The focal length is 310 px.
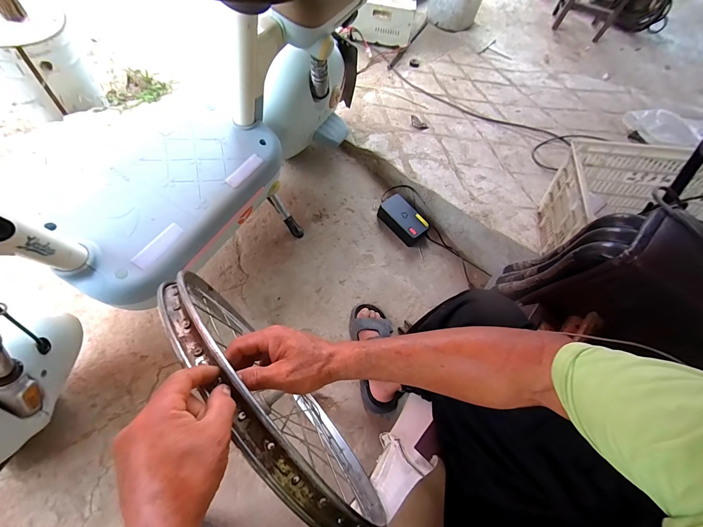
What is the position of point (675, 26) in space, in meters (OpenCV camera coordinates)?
(1.807, -1.319, 1.724)

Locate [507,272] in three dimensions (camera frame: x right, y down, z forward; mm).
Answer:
(385, 21, 767)

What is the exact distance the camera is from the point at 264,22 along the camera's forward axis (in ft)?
2.073

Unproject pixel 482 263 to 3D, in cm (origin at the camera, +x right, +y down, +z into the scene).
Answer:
(42.3, -0.1, 100.2)

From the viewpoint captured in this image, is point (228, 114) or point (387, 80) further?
point (387, 80)

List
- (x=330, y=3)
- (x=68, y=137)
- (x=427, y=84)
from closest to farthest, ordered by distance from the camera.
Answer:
(x=330, y=3) < (x=68, y=137) < (x=427, y=84)

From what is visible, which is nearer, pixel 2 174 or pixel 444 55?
pixel 2 174

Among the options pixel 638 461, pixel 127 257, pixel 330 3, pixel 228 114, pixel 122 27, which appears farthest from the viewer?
pixel 122 27

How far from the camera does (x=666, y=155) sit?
75.6cm

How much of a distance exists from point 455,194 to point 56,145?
130.8 centimetres

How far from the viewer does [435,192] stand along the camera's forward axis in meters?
0.991

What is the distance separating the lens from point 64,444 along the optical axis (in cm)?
67.6

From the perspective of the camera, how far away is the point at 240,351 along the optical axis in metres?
0.338

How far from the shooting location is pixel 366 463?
740mm

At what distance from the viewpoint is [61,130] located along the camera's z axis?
1.065 meters

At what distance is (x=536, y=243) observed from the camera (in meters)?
0.858

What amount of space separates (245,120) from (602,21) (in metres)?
2.036

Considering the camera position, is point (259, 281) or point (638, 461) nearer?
point (638, 461)

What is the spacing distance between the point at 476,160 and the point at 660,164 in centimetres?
46.7

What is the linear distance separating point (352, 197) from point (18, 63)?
1100 millimetres

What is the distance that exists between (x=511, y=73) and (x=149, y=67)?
1.593m

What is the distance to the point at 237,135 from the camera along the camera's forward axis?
0.725 m

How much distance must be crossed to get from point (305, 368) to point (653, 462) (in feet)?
0.926
